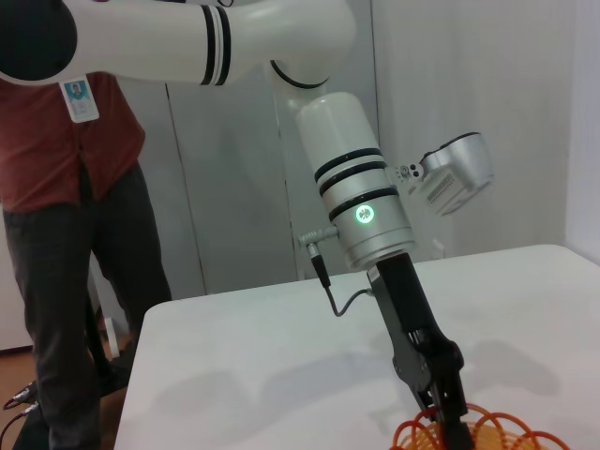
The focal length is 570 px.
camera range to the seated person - not in the image
depth to pixel (239, 264) - 215.6 cm
distance camera to the person - 116.5 cm
